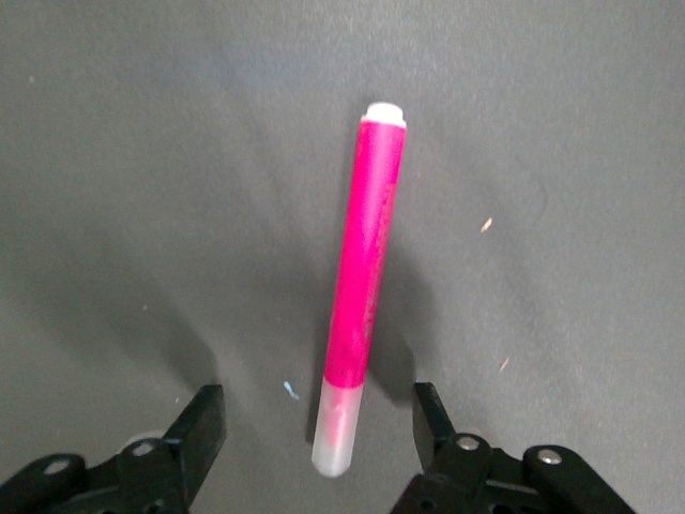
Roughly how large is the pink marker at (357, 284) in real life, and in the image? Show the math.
Actual size ≈ 13.9 cm
Endpoints: (327, 475), (386, 103)
Size in the image = √((386 - 327)² + (475 - 103)²) = 377 px
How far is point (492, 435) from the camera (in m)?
0.16
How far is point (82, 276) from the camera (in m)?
0.16
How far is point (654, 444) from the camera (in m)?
0.16
